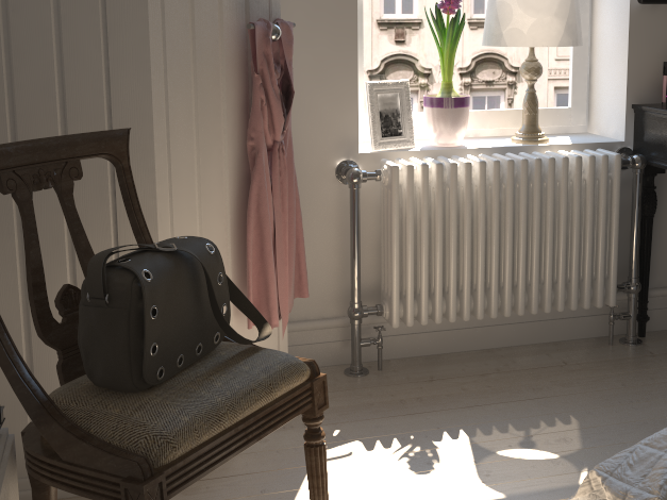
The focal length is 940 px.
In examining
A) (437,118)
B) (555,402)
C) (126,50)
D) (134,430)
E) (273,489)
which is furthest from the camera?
(437,118)

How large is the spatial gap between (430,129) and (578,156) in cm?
49

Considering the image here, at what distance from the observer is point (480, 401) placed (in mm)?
2800

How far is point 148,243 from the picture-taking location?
2.02 meters

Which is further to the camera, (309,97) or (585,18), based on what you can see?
(585,18)

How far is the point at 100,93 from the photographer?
2.13m

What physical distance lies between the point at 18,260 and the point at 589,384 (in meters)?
1.71

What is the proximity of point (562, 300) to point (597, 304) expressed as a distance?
14cm

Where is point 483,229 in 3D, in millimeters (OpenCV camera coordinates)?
(475, -66, 2953)

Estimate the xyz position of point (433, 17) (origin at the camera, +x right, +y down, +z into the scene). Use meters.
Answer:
(0.33, -0.76, 3.01)

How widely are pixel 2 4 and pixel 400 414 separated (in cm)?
152

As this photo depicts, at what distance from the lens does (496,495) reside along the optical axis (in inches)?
89.4

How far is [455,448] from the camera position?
251 centimetres

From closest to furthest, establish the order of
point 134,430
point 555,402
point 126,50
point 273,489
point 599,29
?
point 134,430
point 126,50
point 273,489
point 555,402
point 599,29

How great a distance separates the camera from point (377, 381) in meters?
2.97

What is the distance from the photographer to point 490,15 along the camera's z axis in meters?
3.04

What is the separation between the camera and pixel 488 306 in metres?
3.05

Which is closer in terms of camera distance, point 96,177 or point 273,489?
point 96,177

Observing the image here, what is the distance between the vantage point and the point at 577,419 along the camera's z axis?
8.73 ft

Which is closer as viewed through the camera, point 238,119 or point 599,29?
point 238,119

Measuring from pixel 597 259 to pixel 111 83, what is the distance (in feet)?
5.66

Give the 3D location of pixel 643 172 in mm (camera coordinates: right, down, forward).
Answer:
(1053, -261, 3131)

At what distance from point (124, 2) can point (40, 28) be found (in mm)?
189
